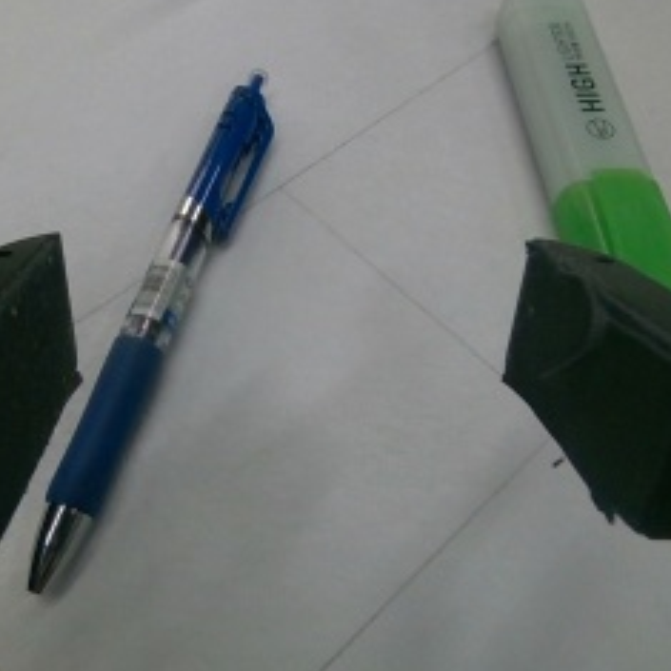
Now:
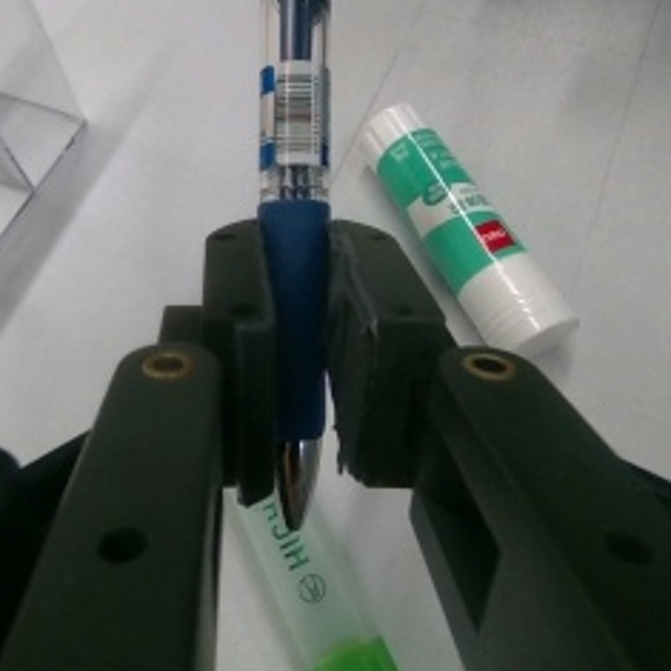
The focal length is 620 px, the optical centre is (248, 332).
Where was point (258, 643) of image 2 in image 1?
[509, 179]
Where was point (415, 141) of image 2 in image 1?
out of view
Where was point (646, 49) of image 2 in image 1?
out of view
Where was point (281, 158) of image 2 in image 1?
moved
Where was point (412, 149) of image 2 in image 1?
out of view
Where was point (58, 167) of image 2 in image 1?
out of view
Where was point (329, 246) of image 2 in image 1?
on the gripper
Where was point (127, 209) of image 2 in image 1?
out of view
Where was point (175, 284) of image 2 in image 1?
out of view
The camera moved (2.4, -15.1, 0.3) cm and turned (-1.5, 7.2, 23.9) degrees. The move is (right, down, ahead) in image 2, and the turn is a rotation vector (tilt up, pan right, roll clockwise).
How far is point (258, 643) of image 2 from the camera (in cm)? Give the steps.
In image 1: (509, 179)
Lens distortion: small
With the camera's turn undone = (509, 179) rotated by (1.5, -7.2, -23.9) degrees = (342, 93)
Disparity in y = 93 - 643 = -550 px
Pixels from centre = 93 - 332 = -239 px
Depth = (focal length * move down - pixels from centre * move ahead) / disparity = (620 * (-15.1) - (-239) * 0.3) / (-550) = (-9362 - (-71.7)) / (-550) = -9290.3 / (-550) = 16.9 cm
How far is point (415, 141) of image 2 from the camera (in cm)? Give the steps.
In image 1: out of view, so can't triangulate
Estimated depth ≈ 20.6 cm
